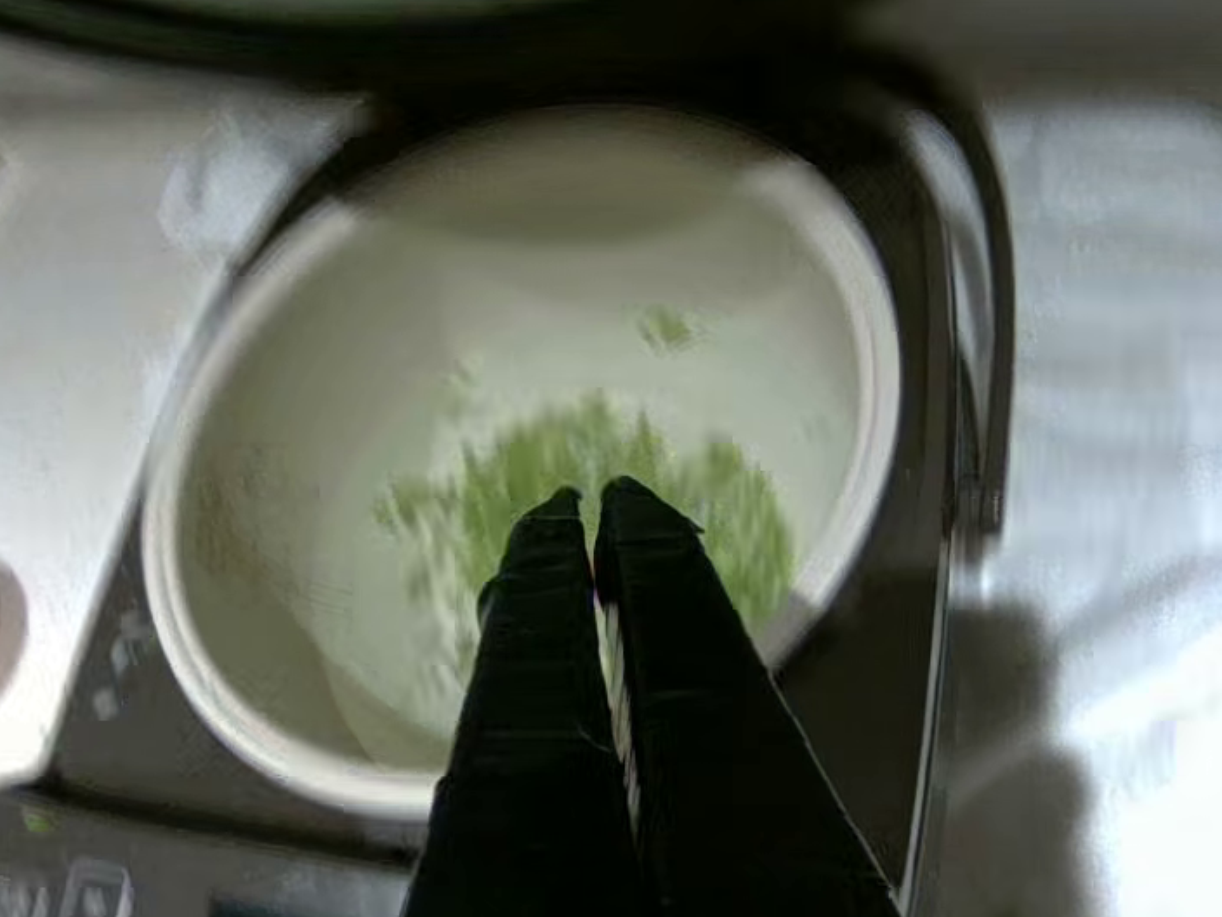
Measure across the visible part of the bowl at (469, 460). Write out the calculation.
True size ≈ 23.2 cm
Edges: (150, 596), (883, 285)
Apparent size = √((883 − 150)² + (596 − 285)²) = 796 px
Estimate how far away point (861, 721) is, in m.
0.260
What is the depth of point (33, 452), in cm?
66.2
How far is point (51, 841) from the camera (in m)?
0.292
